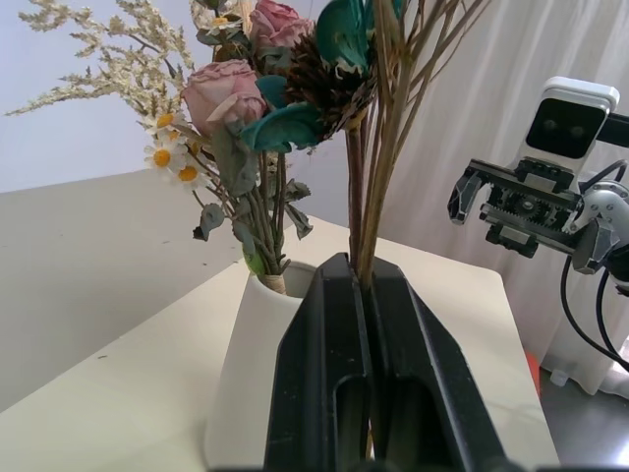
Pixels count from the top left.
[INFO] range the spot at <611, 237> to the spot at <231, 355> (cm): 22.9
[INFO] range the spot at <253, 294> to the spot at <195, 117> (cm): 9.8
[INFO] range the spot at <44, 409> to the spot at <150, 27> (cm): 26.5
[INFO] sensor-to-spot at <44, 409> distance (cm): 27.1
[INFO] camera-to-spot at <231, 355> distance (cm): 23.2
[INFO] the spot at <195, 117> observed depth (cm): 17.4
